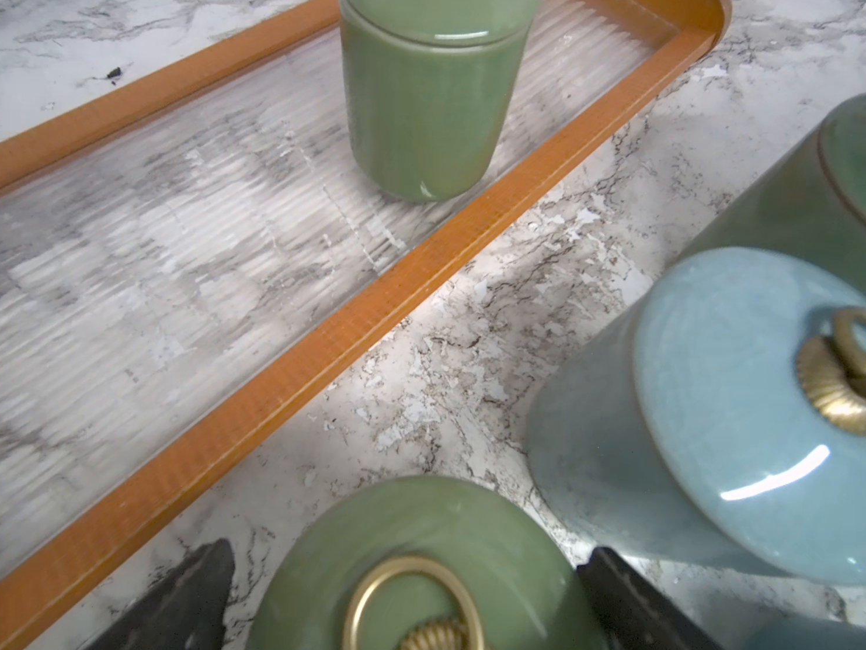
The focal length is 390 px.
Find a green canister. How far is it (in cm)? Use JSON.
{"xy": [431, 37], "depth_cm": 12.4}
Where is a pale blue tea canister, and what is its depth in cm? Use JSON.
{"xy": [743, 429], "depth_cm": 8.3}
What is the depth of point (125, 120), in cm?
20.8
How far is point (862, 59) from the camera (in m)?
0.303
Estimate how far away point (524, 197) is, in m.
0.192
